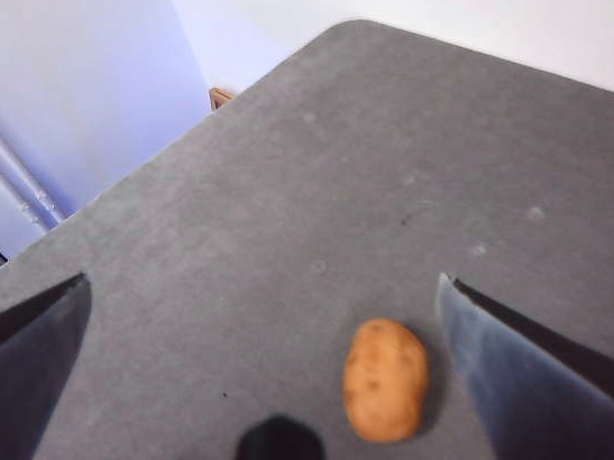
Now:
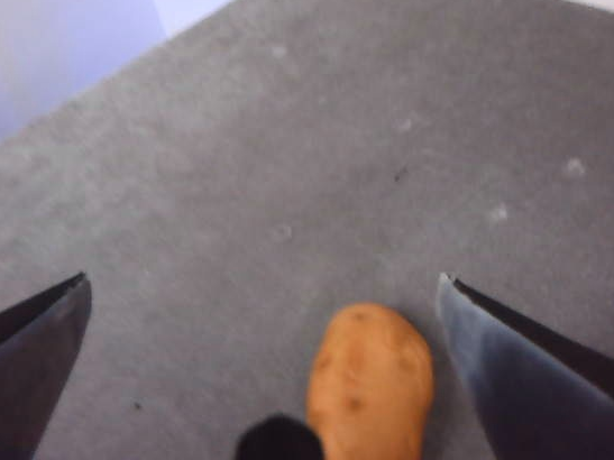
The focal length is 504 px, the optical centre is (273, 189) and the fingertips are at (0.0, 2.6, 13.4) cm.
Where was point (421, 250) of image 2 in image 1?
[421, 279]
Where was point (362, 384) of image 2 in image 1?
[378, 372]
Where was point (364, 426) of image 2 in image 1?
[380, 399]
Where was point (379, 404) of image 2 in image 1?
[390, 385]
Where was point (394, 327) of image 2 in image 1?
[399, 334]
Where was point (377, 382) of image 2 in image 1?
[388, 371]
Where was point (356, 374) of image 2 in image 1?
[374, 366]
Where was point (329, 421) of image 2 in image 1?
[357, 397]
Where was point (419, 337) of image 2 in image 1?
[417, 341]
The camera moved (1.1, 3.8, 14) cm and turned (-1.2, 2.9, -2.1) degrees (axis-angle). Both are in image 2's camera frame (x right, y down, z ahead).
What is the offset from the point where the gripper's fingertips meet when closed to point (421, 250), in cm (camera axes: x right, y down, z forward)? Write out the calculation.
In image 1: (421, 279)
Lens distortion: small
With the camera's turn undone = (421, 279) rotated by (1.2, -2.9, 2.1) degrees = (390, 272)
Parallax in x = 390 - 421 = -31 px
Pixels from centre = 390 - 273 = 117 px
Depth = (focal length × move right - pixels from centre × move ahead) / parallax = (504 × 1.1 - 117 × 14) / (-31) = (554.4 - 1638) / (-31) = -1083.6 / (-31) = 35.0 cm
Right of the camera = (x - centre x) × depth / focal length = (421 - 273) × 35.0 / 504 = 10.3 cm
Down from the camera = (y - centre y) × depth / focal length = (250 - 189) × 35.0 / 504 = 4.2 cm
From the fingertips = (right, down, depth) - fingertips = (10.3, 4.2, 35.0) - (0.0, 2.6, 13.4) = (10.3, 1.6, 21.6) cm
Between the fingers? no
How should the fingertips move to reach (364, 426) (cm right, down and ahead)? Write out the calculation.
In image 1: (380, 399)
Lens distortion: small
With the camera's turn undone = (380, 399) rotated by (1.2, -2.9, 2.1) degrees = (345, 388)
Parallax in y = 388 - 426 = -38 px
Pixels from centre = 388 - 189 = 199 px
Depth = (focal length × move down - pixels from centre × move ahead) / parallax = (504 × 3.8 - 199 × 14) / (-38) = (1915.2 - 2786) / (-38) = -870.8 / (-38) = 22.9 cm
Right of the camera = (x - centre x) × depth / focal length = (364 - 273) × 22.9 / 504 = 4.1 cm
Down from the camera = (y - centre y) × depth / focal length = (426 - 189) × 22.9 / 504 = 10.8 cm
From the fingertips = (right, down, depth) - fingertips = (4.1, 10.8, 22.9) - (0.0, 2.6, 13.4) = (4.1, 8.2, 9.5) cm
Between the fingers? no
